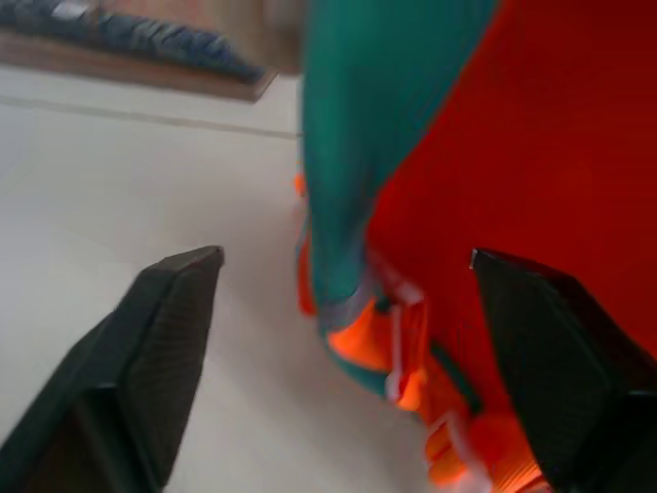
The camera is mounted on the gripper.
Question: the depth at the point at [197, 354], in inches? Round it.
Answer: Estimated at 3in.

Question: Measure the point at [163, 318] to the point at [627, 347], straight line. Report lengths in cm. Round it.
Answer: I get 7cm.

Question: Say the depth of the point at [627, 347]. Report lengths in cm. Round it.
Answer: 6cm.

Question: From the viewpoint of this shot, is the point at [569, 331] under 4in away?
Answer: yes

